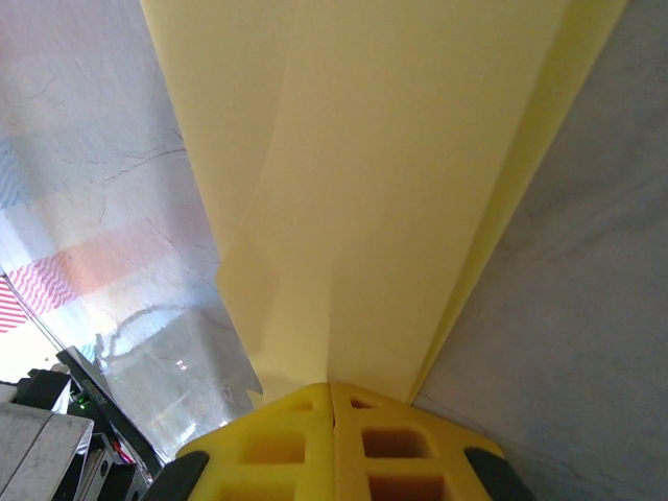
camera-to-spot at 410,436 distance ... 0.071m
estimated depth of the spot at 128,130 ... 0.105m
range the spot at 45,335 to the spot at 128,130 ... 0.535m
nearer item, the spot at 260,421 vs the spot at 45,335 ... the spot at 260,421
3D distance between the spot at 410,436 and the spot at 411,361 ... 0.013m
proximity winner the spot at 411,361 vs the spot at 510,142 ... the spot at 510,142
